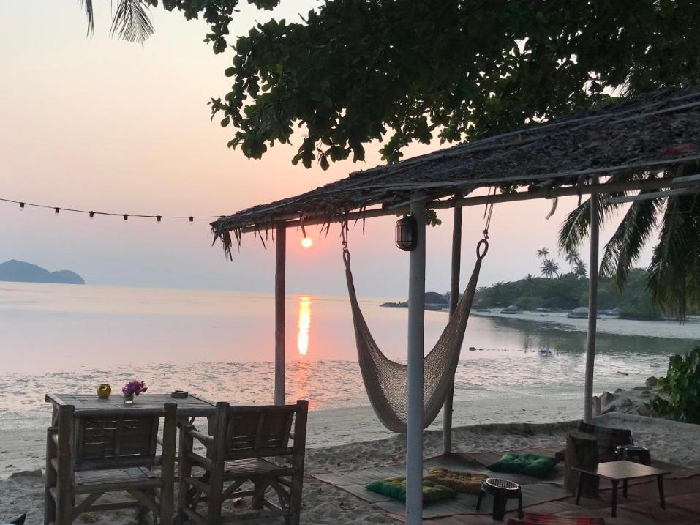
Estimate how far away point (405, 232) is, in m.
3.305
